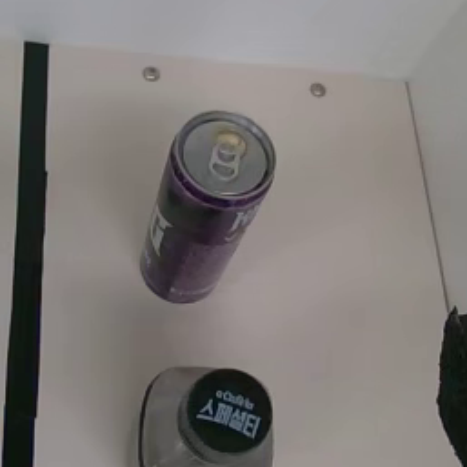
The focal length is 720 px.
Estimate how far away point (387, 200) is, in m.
0.577
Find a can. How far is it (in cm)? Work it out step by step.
Pixel: (220, 162)
Edge pixels: (160, 185), (246, 228)
Size in the image = √((246 − 160)² + (228 − 185)²) = 96 px
Actual size ≈ 5.3 cm
Distance from the camera = focal length × actual size / size in the image = 720 × 5.3 / 96 = 39.8 cm
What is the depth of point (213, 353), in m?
0.493
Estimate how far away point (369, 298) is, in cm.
53.9
